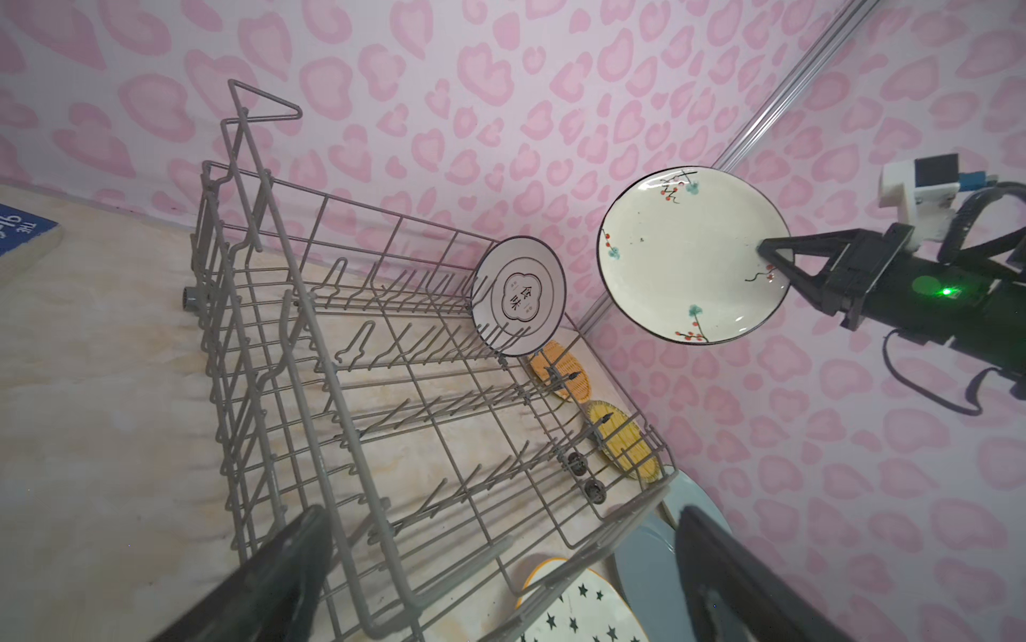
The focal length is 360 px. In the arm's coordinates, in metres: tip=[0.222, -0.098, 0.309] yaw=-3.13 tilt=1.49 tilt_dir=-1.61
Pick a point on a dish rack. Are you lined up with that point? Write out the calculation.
Dish rack: at (422, 400)
Where the gripper would land, going straight down: below the image
Gap right in the image ≈ 0.057 m
Gap up in the image ≈ 0.320 m
Image right, in the arm's axes = (cos(yaw), sin(yaw)) = (cos(-3.13), sin(-3.13)) = (-1.000, -0.012)
Image up, in the arm's axes = (-sin(yaw), cos(yaw)) = (0.012, -1.000)
Move = gap right × image right + gap up × image up = 0.057 × (-1.000, -0.012) + 0.320 × (0.012, -1.000) = (-0.053, -0.321) m
New position = tip + move = (0.222, -0.098) + (-0.053, -0.321) = (0.169, -0.419) m
Length of the move = √((-0.053)² + (-0.321)²) = 0.325 m
Lined up (within 0.02 m)? 0.325 ≥ 0.02, so no
